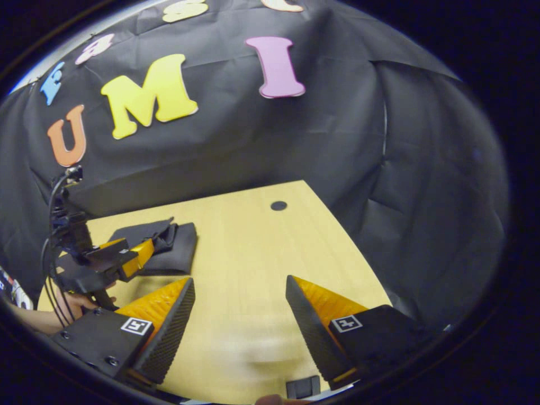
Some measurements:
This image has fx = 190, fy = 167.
front-most of the surface at (x=353, y=288), the surface at (x=135, y=86) - The surface at (x=353, y=288).
the surface at (x=265, y=293) depth estimate - 12.1 inches.
the surface at (x=135, y=194) camera depth - 23.9 inches.
front-most of the surface at (x=246, y=115), the surface at (x=367, y=298) - The surface at (x=367, y=298).
distance from camera to the surface at (x=265, y=327) - 9.5 inches.
